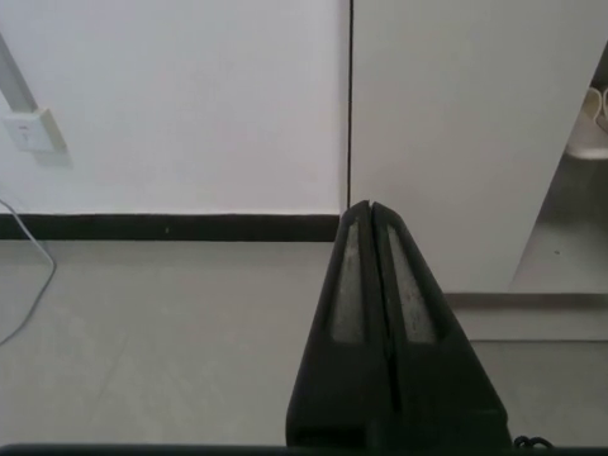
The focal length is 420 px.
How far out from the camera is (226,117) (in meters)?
0.873

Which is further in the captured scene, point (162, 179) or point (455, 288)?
point (162, 179)

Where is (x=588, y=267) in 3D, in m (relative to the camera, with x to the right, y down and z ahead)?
(0.536, 0.075, 0.736)

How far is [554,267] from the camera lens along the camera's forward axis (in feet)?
2.432

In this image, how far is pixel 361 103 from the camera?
49.4 cm

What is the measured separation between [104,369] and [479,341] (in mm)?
749

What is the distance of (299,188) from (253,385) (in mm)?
442

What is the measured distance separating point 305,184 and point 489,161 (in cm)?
49.4

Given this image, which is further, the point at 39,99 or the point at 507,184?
the point at 39,99

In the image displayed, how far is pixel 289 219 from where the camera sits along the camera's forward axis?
1023mm

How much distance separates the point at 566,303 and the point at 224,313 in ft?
2.440

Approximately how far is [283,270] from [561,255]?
1.960 feet

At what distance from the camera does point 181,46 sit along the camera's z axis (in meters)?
0.790

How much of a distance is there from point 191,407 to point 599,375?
779mm

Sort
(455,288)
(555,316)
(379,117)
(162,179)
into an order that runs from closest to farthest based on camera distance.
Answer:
(379,117), (455,288), (555,316), (162,179)

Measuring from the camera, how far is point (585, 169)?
34.38 inches

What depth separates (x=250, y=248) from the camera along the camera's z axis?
1055 mm

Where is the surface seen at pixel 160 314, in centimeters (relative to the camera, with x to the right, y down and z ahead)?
(-31.3, 19.1, 92.8)

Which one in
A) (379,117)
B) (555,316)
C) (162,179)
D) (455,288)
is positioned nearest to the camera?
(379,117)

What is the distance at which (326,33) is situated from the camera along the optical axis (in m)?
0.750

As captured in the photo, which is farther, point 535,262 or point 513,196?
point 535,262

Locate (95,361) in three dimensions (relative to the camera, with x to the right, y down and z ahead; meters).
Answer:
(-0.413, 0.267, 0.850)

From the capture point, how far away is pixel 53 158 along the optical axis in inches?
38.24
